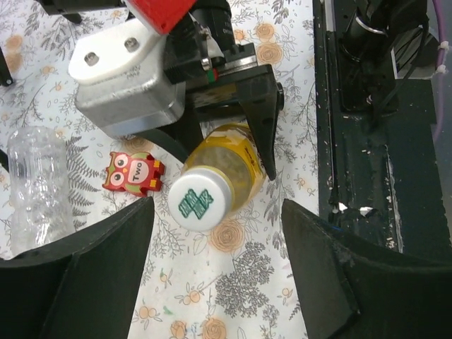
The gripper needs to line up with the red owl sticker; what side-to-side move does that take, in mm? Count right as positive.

-104

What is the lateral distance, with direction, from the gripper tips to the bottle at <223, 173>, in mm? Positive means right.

+3

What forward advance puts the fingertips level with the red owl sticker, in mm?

135

